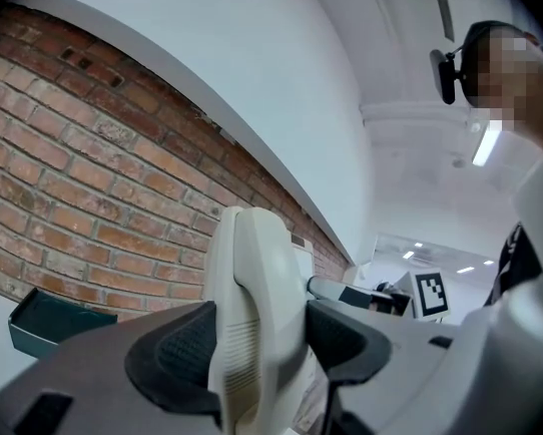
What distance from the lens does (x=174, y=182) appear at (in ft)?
1.238

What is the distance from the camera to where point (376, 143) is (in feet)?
6.092

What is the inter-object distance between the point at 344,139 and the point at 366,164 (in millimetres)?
957

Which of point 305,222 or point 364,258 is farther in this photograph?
point 364,258

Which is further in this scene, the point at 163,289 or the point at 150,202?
the point at 163,289

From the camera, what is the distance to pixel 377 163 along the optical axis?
2.157 meters

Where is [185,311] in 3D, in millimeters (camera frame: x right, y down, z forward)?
(-43, 47, 62)

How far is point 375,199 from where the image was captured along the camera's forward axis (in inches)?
99.45

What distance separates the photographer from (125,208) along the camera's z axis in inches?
11.27

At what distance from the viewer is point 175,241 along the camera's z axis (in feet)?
1.302

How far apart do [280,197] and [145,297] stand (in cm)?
66.4

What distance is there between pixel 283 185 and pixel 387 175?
2.545 metres

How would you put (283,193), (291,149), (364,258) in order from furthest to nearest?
(364,258), (283,193), (291,149)

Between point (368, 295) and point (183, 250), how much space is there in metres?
0.470

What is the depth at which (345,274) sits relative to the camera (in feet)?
7.969

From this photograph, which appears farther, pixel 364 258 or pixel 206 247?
pixel 364 258

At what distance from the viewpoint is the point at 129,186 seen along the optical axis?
0.946 feet

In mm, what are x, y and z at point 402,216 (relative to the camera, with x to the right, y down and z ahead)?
(2325, -43, 2254)

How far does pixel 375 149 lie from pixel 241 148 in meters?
2.312

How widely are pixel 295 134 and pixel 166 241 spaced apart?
21.97 inches

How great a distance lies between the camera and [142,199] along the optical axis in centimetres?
31.8

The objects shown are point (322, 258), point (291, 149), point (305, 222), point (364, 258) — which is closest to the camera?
point (291, 149)

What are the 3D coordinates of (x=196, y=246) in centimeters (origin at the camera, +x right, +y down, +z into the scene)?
(-24.1, 9.1, 45.1)
